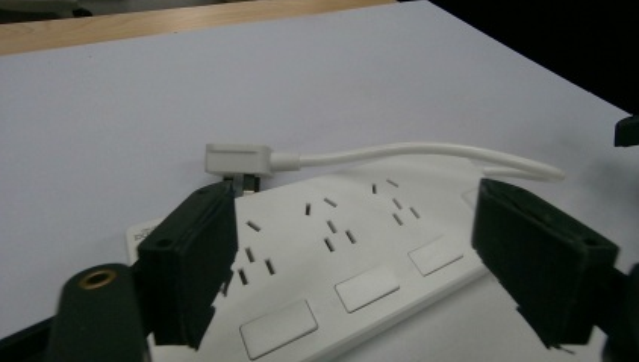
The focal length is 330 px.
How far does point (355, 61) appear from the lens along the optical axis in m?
0.346

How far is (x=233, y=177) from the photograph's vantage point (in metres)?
0.193

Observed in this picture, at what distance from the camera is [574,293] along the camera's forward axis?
2.49 inches

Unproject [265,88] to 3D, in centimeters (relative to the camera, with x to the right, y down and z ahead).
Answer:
(-4.6, -8.0, 28.4)

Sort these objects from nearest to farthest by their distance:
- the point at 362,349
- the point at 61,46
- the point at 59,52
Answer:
the point at 362,349 < the point at 59,52 < the point at 61,46

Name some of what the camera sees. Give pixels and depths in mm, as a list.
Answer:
- flat white plug (240,159): 178 mm

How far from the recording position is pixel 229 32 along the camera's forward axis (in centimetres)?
34.2

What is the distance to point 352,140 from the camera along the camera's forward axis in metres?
0.259

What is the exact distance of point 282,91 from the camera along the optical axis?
286 mm

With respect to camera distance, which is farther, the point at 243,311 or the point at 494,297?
the point at 494,297

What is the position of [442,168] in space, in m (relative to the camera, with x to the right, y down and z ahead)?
(0.082, -0.008, 0.218)

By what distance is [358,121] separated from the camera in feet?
0.904

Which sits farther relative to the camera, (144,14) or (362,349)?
(144,14)

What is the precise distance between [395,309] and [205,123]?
18.1cm

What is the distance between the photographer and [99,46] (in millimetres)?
283

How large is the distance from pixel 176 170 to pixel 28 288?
0.091m

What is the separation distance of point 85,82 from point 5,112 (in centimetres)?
5.3

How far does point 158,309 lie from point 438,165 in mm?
192
